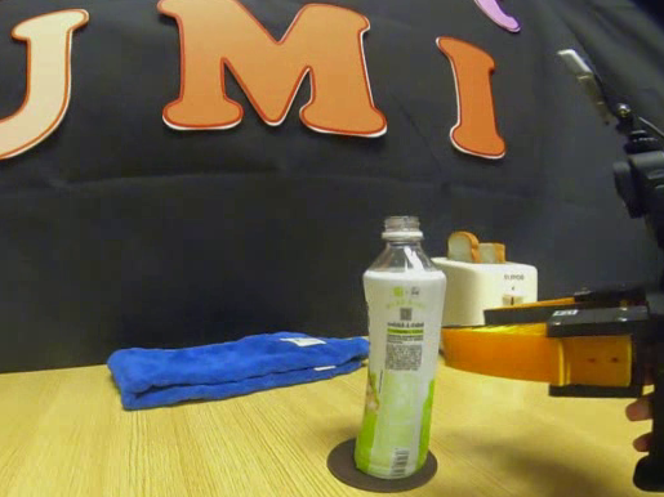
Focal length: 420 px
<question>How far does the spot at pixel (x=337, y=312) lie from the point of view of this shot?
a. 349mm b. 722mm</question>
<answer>b. 722mm</answer>
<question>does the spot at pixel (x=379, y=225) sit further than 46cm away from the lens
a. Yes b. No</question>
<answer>a. Yes</answer>
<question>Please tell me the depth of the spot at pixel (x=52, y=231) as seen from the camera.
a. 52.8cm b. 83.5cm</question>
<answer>a. 52.8cm</answer>
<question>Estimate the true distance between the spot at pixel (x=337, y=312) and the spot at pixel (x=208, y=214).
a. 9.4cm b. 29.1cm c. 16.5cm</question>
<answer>b. 29.1cm</answer>
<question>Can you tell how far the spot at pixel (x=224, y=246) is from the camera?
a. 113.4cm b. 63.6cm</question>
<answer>b. 63.6cm</answer>
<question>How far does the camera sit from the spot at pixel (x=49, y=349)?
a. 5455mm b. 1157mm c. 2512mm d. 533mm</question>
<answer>d. 533mm</answer>
